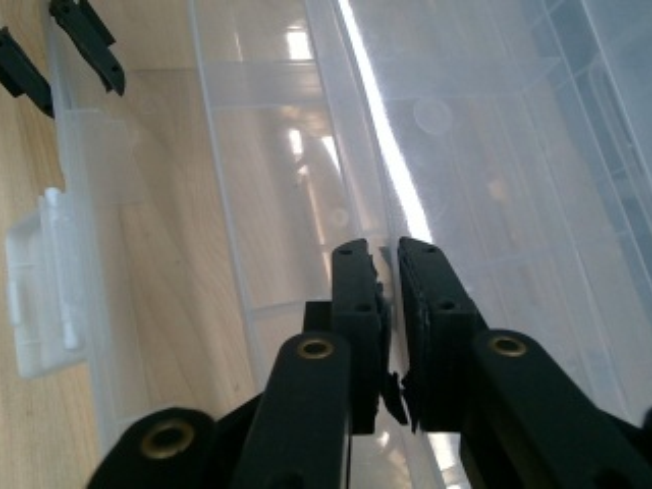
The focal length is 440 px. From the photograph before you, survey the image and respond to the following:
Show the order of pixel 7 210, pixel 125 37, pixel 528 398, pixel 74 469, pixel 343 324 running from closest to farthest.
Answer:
1. pixel 528 398
2. pixel 343 324
3. pixel 74 469
4. pixel 7 210
5. pixel 125 37

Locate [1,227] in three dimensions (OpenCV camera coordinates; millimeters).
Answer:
(-181, -10, 253)

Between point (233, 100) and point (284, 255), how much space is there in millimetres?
111

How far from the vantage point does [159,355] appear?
0.257 m

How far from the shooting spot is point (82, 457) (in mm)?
234

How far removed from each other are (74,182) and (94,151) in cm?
1.8

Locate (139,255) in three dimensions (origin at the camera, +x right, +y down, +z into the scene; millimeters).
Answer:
(-111, 7, 269)

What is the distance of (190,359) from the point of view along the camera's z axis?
0.260m

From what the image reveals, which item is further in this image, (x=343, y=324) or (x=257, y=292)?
(x=257, y=292)

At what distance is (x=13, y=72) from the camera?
0.183 m

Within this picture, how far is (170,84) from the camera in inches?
11.94

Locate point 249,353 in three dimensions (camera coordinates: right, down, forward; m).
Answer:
(-0.045, 0.065, 0.265)

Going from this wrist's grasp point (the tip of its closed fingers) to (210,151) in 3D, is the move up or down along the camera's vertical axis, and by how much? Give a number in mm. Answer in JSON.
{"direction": "up", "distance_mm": 68}

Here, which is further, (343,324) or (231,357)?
(231,357)

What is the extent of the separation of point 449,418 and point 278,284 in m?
0.212

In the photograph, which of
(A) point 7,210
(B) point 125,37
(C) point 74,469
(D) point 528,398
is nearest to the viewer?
(D) point 528,398

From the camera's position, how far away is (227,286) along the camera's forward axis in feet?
0.909

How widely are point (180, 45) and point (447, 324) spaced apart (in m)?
0.307

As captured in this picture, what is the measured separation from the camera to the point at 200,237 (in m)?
0.281

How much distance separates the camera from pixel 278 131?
0.299m

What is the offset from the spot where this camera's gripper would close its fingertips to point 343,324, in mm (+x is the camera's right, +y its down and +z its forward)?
(-11, 8, -32)

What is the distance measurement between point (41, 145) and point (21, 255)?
0.319ft

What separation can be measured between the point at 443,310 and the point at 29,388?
245 millimetres

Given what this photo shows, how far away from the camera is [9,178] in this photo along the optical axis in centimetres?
26.1

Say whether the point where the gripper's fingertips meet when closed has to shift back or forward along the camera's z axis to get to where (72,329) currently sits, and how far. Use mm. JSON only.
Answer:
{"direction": "forward", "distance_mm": 50}

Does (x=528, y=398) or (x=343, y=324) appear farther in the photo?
(x=343, y=324)

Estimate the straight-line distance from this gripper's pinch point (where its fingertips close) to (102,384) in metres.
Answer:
0.114
